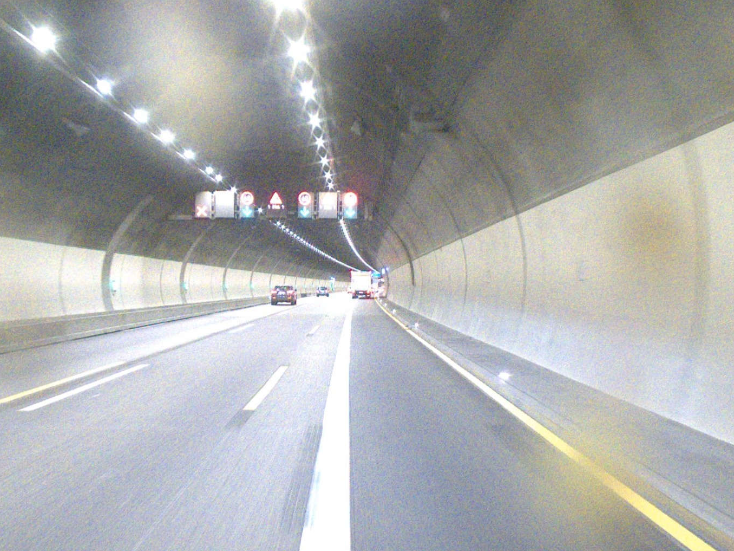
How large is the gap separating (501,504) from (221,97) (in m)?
28.4

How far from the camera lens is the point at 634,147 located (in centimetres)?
1138

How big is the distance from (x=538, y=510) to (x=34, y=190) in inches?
1179

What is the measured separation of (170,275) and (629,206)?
52577 millimetres

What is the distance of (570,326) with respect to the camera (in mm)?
15106

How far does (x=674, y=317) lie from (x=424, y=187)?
21.3 m

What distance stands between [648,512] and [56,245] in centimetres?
3520

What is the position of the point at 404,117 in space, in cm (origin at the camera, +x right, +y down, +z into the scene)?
(105, -422, 2454)

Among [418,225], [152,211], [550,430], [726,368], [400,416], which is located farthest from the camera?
[152,211]

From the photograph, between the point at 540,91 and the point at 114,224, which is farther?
the point at 114,224

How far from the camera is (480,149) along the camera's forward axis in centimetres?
1980

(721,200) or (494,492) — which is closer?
(494,492)

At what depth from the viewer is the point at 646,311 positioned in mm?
11380

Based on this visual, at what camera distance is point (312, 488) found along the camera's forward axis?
6.68 metres

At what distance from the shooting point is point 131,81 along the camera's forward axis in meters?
28.3

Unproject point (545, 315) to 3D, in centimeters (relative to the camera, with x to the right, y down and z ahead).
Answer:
(351, 75, 1722)

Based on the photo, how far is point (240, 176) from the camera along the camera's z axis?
2096 inches

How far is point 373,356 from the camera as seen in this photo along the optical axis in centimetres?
1937

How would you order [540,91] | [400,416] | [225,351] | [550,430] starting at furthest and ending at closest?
[225,351] → [540,91] → [400,416] → [550,430]

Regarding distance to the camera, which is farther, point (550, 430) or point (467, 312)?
point (467, 312)

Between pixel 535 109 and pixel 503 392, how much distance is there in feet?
15.4

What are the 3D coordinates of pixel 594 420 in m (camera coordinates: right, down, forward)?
(2.53, 1.53, 9.71)

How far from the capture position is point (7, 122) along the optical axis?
86.2ft
